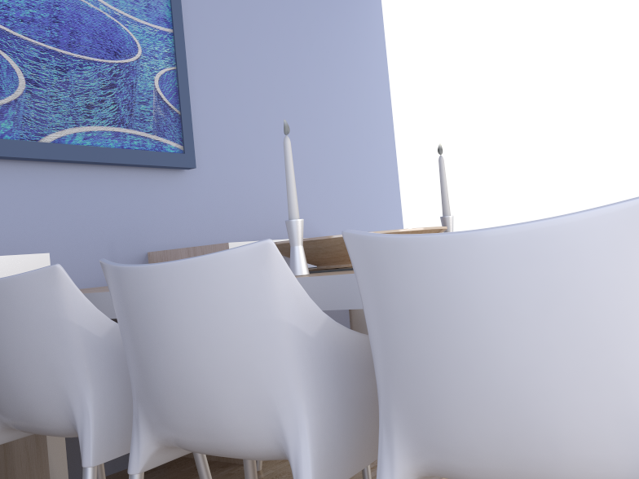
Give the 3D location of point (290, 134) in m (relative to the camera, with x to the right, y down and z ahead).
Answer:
(-0.16, -0.56, 3.87)

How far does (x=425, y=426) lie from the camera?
102 centimetres

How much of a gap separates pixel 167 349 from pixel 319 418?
289 mm

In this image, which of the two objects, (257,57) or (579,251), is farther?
(257,57)

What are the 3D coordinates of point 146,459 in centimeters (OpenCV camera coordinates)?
(-34, 43, 142)

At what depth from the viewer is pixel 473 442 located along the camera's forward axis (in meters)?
0.97

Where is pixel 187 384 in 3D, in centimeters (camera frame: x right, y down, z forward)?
(-23, 25, 125)

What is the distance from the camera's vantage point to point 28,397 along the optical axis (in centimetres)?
157

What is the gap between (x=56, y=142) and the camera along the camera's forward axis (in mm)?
2618

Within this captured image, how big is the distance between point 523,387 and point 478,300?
12 cm

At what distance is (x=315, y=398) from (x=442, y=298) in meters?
0.37

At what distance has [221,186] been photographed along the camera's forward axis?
3398 mm

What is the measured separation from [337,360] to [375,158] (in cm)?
340

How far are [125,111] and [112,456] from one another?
169 cm

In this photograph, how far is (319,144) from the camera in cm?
407

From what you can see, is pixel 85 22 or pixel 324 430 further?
pixel 85 22

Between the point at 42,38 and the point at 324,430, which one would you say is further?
the point at 42,38

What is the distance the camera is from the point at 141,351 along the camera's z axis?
1.32m

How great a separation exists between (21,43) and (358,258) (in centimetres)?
199

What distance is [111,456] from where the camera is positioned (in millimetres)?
1541

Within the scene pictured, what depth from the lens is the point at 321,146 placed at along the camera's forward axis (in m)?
4.09

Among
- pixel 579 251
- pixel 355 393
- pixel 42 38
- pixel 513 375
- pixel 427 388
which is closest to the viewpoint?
pixel 579 251

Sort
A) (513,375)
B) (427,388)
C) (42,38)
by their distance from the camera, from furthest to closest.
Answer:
(42,38)
(427,388)
(513,375)
